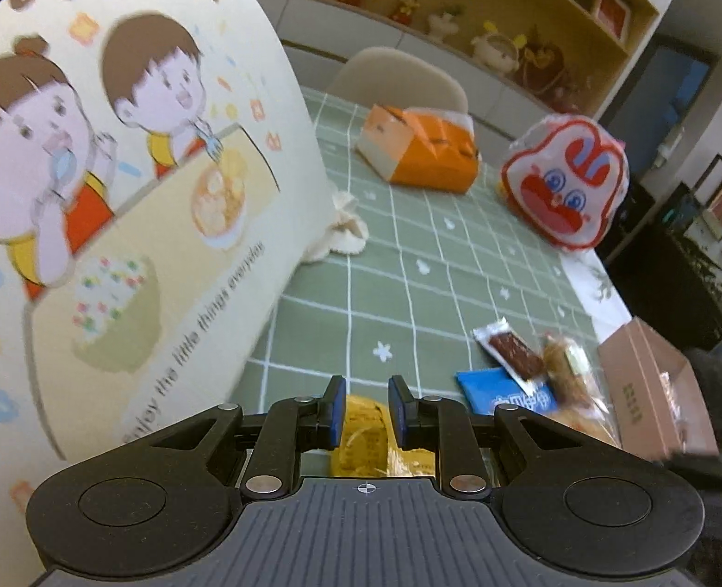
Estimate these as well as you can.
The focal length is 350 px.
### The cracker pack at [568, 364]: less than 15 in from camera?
Yes

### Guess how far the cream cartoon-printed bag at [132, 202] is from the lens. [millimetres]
92

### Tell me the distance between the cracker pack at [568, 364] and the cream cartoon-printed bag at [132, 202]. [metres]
0.308

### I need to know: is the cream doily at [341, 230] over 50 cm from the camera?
No

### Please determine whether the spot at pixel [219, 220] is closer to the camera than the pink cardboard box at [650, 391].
Yes

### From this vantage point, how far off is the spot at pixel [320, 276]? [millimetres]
251

